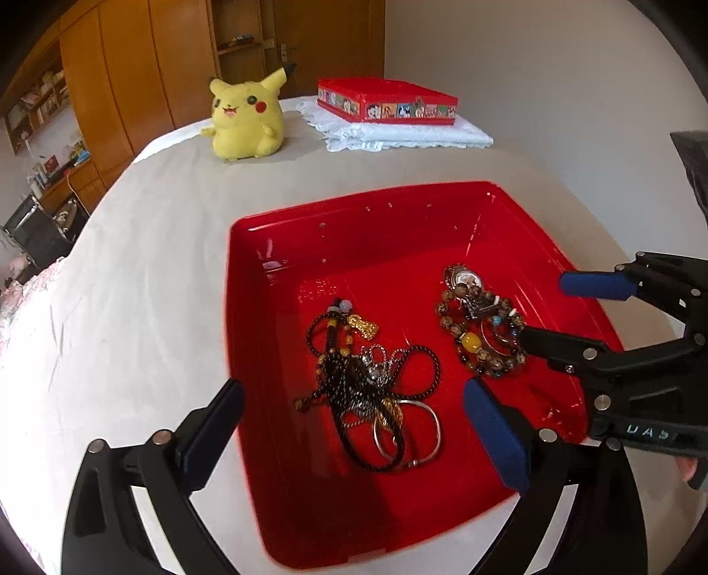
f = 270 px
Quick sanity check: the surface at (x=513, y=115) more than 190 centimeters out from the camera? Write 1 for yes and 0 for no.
0
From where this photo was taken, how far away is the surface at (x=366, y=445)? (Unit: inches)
~6.2 inches
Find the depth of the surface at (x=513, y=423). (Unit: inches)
~2.9 inches
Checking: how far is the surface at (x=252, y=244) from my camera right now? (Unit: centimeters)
~20.6 centimeters
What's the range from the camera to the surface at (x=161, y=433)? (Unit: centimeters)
~6.4 centimeters
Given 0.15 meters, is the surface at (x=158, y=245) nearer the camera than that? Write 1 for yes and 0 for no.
0
